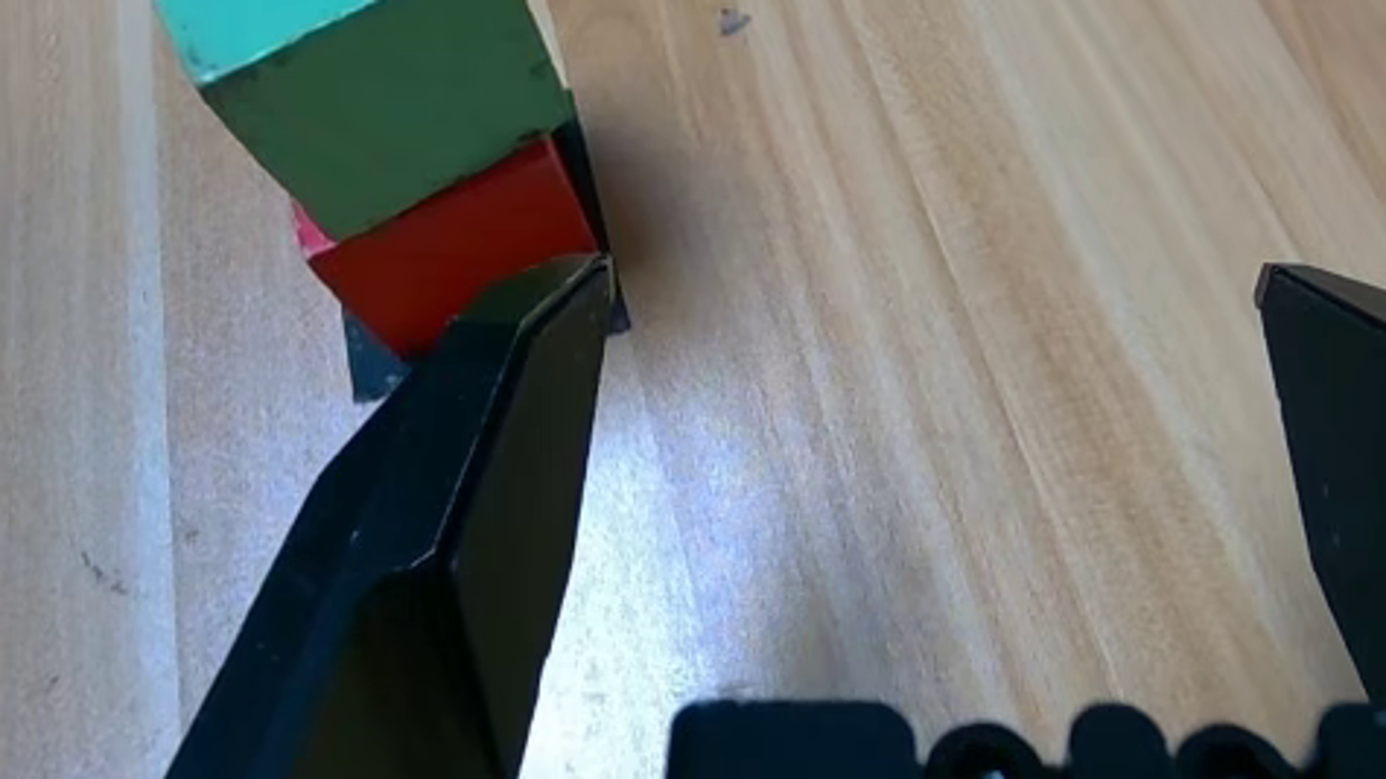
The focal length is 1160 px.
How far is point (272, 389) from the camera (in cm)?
20.3
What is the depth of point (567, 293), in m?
0.121
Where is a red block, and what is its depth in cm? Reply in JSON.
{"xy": [409, 272], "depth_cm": 18.0}
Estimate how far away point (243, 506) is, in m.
0.193
